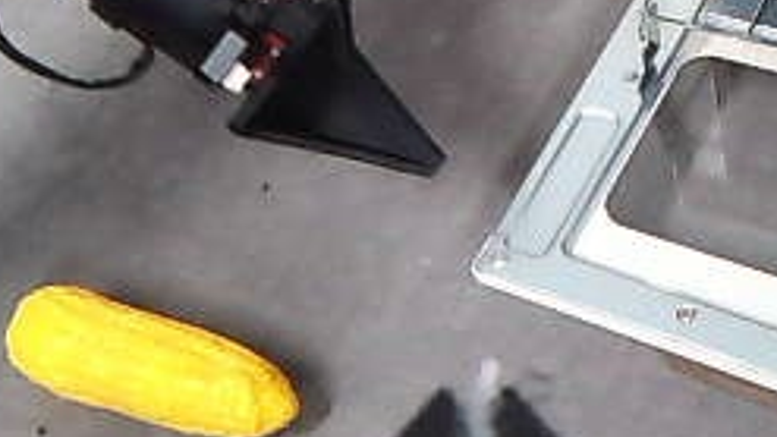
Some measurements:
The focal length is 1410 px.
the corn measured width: 0.039 m.
